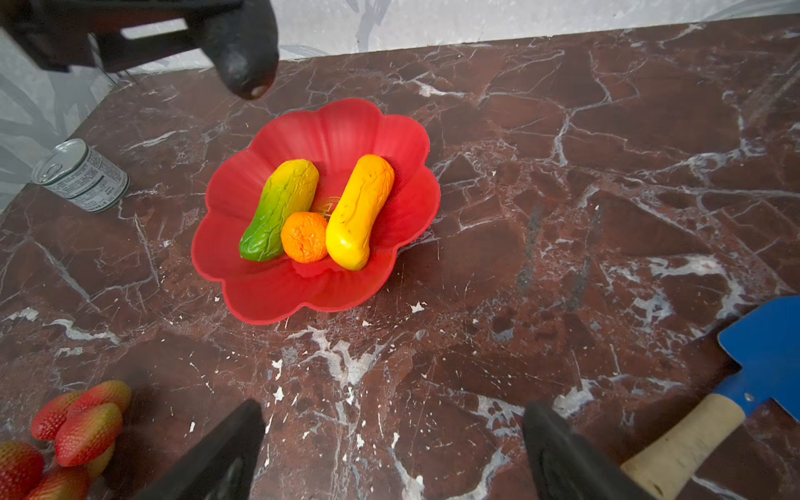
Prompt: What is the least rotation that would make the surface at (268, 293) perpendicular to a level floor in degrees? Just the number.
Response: 45

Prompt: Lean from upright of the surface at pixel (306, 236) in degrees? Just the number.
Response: 53

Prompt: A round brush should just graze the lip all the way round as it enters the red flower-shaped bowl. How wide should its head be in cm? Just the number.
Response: 23.3

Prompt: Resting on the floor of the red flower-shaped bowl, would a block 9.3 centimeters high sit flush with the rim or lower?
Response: no

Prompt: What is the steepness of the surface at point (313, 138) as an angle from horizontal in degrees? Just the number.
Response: 51

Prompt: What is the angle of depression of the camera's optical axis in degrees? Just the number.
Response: 60

